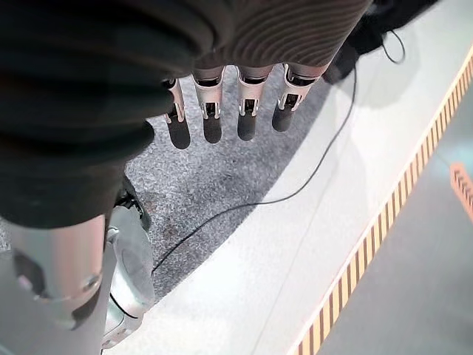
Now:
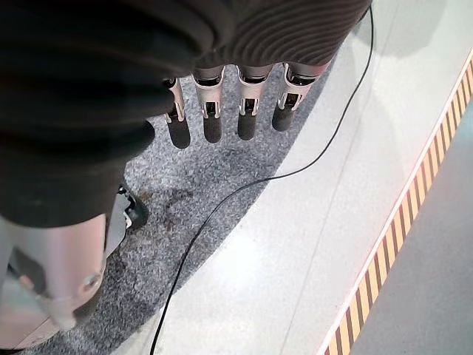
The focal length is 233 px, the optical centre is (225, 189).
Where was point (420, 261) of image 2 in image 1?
[377, 288]
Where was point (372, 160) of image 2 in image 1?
[344, 196]
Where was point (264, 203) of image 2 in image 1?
[251, 223]
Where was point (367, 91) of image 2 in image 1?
[346, 137]
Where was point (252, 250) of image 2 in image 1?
[236, 264]
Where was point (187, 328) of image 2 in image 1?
[171, 329]
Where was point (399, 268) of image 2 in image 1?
[359, 294]
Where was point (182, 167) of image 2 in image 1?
[185, 186]
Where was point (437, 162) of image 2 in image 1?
[399, 204]
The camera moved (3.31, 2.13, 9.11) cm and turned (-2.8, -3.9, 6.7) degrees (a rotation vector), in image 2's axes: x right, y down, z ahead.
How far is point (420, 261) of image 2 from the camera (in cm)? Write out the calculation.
Match in image 1: (377, 288)
Lens distortion: small
With the camera's turn undone = (377, 288) rotated by (2.8, 3.9, -6.7) degrees = (408, 260)
Shift in x = 408 − 420 = -12 px
Pixels from centre = 408 − 225 = 183 px
Depth = (focal length × move right − pixels from centre × move ahead) / shift = (233 × 3.31 − 183 × 9.11) / (-12) = (771.23 − 1667.13) / (-12) = -895.9 / (-12) = 74.7 cm
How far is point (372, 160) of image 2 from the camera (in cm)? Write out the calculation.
Match in image 1: (344, 196)
Lens distortion: small
With the camera's turn undone = (344, 196) rotated by (2.8, 3.9, -6.7) degrees = (364, 169)
Shift in y = 169 − 160 = 9 px, too small to triangulate
Depth ≈ 74.9 cm
